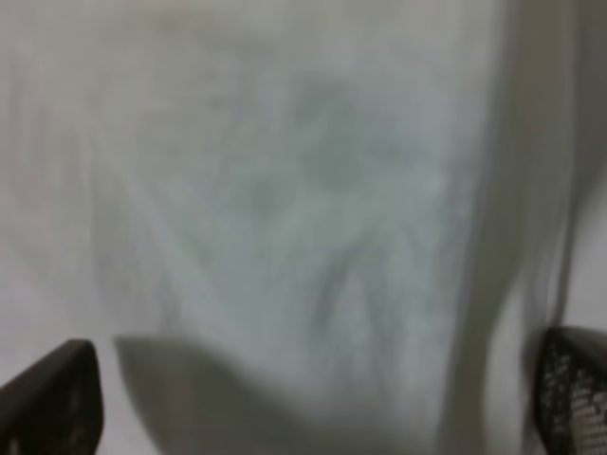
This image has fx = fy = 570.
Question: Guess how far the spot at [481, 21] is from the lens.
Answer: 4.2 inches.

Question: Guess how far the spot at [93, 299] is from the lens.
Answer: 5.7 inches.

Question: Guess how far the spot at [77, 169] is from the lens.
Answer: 5.6 inches.

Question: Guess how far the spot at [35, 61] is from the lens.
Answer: 5.5 inches.

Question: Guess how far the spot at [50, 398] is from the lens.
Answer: 3.8 inches.

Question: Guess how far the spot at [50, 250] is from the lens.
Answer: 5.7 inches.

